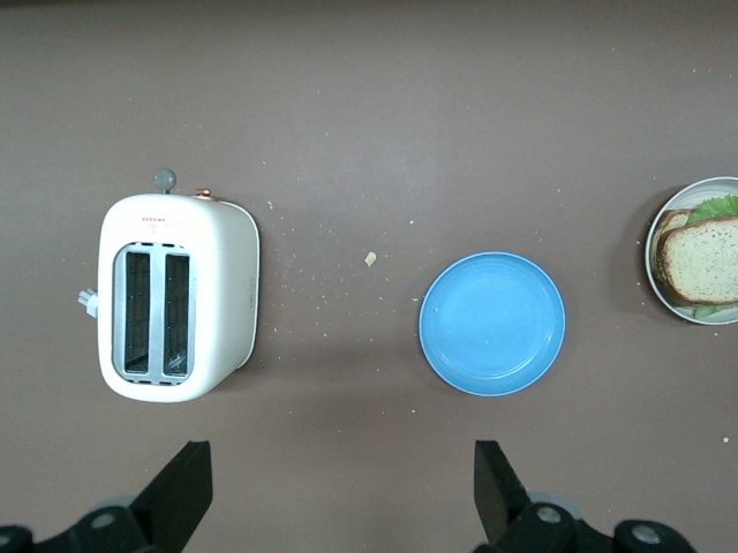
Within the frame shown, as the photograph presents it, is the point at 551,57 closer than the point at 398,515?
Yes

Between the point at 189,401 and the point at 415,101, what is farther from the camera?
the point at 189,401

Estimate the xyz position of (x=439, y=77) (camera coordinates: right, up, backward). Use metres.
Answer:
(0.090, 0.274, -0.597)

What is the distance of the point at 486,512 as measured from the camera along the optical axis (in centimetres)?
13.2

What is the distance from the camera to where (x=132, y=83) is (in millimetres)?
599

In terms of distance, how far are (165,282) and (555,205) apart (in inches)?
19.77

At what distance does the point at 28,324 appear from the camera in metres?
0.630

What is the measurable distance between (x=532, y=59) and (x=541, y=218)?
0.213 meters

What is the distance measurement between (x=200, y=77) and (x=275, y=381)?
0.431 metres

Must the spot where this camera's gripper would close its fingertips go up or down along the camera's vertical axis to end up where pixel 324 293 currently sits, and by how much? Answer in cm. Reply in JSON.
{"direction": "up", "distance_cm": 4.6}

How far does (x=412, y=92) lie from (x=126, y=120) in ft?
1.283

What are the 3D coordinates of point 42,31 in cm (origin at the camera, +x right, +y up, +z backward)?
(-44.2, 33.4, -59.3)

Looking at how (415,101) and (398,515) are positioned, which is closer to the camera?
(415,101)

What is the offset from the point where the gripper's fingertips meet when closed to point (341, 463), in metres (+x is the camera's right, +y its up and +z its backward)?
(-0.035, -0.204, -0.484)

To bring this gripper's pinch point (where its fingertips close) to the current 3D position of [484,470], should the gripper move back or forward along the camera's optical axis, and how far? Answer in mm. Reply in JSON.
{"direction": "back", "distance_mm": 29}

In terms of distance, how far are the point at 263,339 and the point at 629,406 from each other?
0.533 m

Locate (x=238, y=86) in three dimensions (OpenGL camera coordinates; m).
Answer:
(-0.182, 0.263, -0.599)

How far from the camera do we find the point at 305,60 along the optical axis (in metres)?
0.596

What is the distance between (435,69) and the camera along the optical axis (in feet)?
1.956

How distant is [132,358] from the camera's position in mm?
488

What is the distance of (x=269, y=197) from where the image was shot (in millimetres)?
613

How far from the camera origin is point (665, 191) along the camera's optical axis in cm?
61.0

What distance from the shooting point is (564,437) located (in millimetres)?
643

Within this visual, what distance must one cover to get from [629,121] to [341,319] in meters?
0.477

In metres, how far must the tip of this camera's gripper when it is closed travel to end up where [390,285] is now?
0.464
